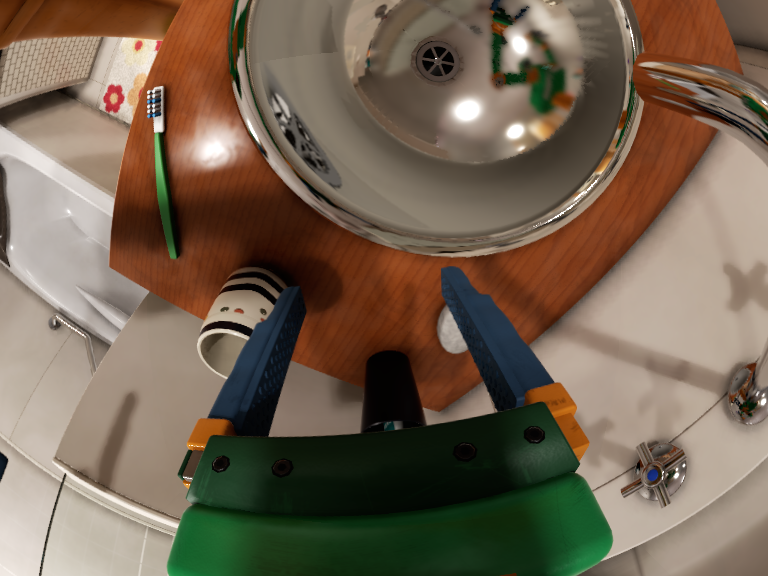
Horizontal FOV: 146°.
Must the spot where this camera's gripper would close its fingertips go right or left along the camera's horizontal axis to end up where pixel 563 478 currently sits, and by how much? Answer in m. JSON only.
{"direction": "right", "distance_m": 0.040}

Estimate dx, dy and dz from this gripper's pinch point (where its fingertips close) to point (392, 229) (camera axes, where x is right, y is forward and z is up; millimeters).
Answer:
(15, 106, 55)

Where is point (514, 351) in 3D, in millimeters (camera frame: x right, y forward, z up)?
(43, 91, -21)

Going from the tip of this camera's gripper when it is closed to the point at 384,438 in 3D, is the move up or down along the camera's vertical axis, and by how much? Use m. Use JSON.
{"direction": "down", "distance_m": 0.030}

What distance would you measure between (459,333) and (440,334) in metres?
0.022

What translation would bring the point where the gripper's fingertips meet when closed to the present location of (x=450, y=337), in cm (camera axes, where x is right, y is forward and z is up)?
(8.1, 16.2, -5.4)

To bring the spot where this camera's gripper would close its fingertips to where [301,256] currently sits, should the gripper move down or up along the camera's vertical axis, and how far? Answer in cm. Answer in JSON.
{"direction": "up", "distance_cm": 3.2}

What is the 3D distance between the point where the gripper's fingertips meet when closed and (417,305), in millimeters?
176

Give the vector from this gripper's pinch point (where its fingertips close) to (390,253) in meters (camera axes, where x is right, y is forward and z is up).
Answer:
(0.013, 0.127, 0.035)

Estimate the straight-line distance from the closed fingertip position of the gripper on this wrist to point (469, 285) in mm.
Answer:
55

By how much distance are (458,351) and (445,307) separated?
65 mm

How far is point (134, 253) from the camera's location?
0.267 metres

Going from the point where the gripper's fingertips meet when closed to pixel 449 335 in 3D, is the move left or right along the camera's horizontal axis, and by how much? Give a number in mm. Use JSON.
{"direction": "right", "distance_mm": 80}

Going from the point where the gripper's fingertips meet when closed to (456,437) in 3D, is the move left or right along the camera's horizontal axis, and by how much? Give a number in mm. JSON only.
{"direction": "right", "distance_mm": 22}

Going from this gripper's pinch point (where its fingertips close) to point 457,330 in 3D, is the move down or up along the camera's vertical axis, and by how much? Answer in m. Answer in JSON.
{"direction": "down", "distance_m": 0.045}

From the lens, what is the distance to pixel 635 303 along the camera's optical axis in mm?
278

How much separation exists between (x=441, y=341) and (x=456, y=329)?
30 millimetres

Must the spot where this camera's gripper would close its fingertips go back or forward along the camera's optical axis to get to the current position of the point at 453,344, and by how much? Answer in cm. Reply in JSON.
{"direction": "forward", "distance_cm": 16.8}

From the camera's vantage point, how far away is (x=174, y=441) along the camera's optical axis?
286 millimetres

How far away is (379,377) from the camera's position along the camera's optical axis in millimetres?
343
